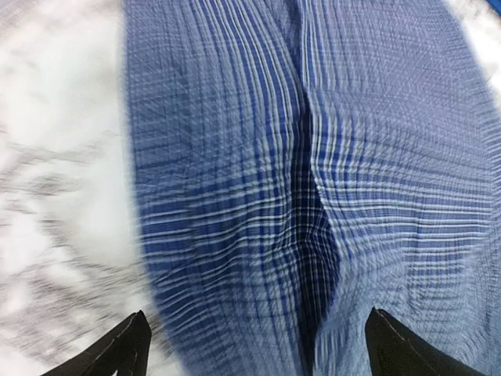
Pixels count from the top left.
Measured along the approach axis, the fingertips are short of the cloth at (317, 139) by 9.2 cm.
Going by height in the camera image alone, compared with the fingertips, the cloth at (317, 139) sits higher.
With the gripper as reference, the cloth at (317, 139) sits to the right.
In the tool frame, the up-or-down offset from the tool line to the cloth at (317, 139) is 5.2 cm up.
